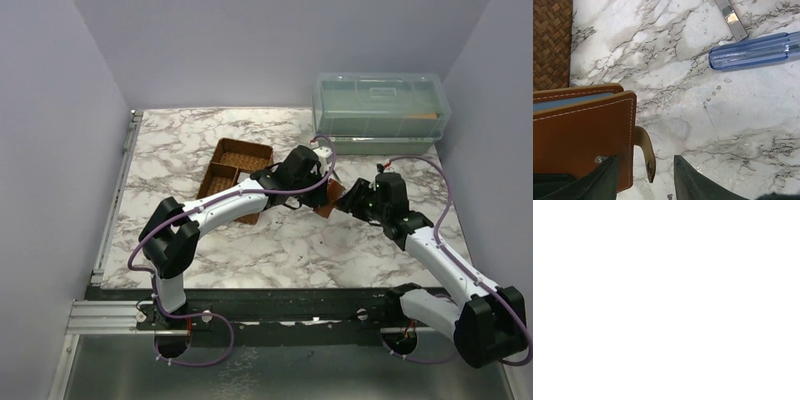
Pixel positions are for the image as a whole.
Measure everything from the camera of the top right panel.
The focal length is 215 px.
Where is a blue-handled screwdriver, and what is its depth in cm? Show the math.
Pixel: (766, 50)
Endpoints: (766, 36), (772, 64)
Span in pixels = √((772 − 766)² + (64 − 36)²) = 29 px
Physical span ≈ 2.4 cm
Distance = focal length × physical span / span in pixels = 215 × 2.4 / 29 = 17.8 cm
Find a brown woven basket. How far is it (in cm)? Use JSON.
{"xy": [545, 44], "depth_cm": 30.9}
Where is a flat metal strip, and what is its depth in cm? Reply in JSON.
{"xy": [731, 18], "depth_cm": 20.3}
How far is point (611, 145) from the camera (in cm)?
14.3
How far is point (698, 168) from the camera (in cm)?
24.6
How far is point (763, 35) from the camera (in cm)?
19.8
